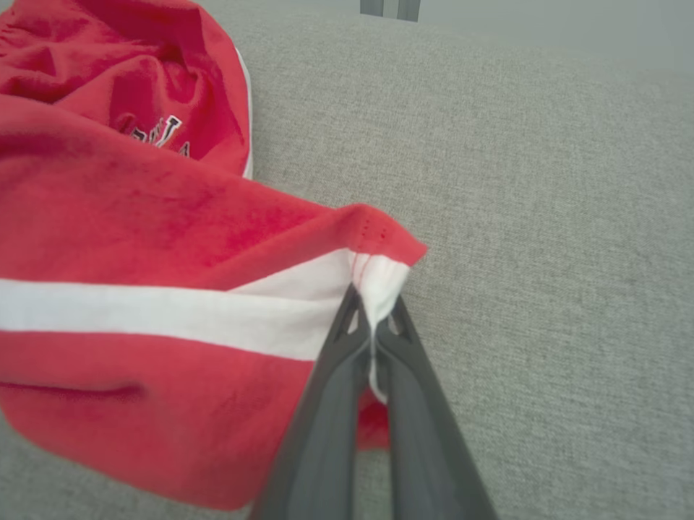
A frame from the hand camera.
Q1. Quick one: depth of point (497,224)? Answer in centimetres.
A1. about 15.8 centimetres

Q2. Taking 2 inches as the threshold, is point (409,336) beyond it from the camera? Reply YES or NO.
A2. YES

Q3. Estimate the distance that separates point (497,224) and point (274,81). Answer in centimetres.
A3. about 15.7 centimetres

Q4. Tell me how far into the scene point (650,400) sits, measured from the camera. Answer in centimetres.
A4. about 11.9 centimetres

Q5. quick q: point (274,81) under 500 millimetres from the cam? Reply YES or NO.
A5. YES

